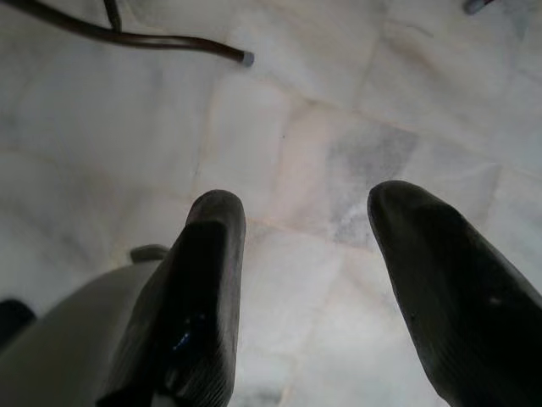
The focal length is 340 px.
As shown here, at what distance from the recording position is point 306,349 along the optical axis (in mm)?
644

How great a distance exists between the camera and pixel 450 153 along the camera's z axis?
69.0 centimetres

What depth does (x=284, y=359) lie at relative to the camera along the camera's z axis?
641mm

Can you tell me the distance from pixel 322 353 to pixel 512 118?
0.64 metres

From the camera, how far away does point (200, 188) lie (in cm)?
64.3

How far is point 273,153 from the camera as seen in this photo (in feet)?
2.15

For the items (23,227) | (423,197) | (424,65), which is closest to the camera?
(423,197)

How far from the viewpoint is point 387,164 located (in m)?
0.67

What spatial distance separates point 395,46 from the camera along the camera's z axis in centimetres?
69.4

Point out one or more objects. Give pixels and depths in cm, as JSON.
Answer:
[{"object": "tiled floor", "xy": [322, 127], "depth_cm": 66.6}]

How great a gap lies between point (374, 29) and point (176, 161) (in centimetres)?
47.9

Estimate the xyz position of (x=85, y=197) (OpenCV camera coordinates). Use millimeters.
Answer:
(-346, -2, 627)

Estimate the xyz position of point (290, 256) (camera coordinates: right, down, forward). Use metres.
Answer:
(0.034, 0.109, 0.650)

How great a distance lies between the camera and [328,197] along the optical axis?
2.168 feet

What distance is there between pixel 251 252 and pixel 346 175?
23.6 cm

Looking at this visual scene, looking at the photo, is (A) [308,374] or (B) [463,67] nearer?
(A) [308,374]

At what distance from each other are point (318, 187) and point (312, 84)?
204mm

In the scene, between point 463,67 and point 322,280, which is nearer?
point 322,280
